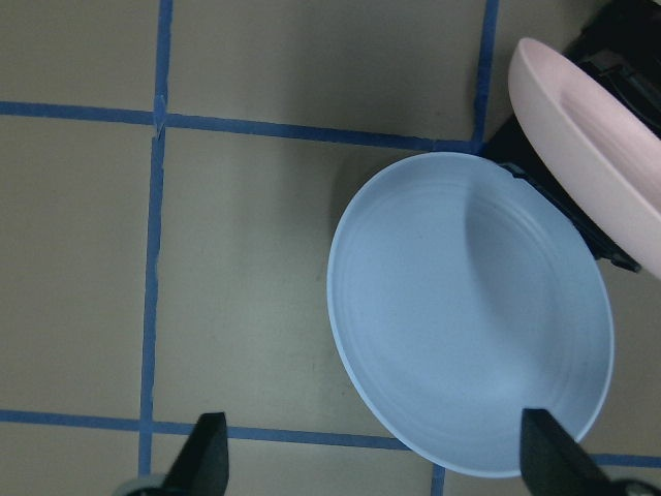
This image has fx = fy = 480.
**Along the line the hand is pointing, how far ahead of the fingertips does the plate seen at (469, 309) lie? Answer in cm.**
Roughly 18.0 centimetres ahead of the tips.

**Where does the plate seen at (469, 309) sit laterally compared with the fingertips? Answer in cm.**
It comes to 8.2 centimetres right.

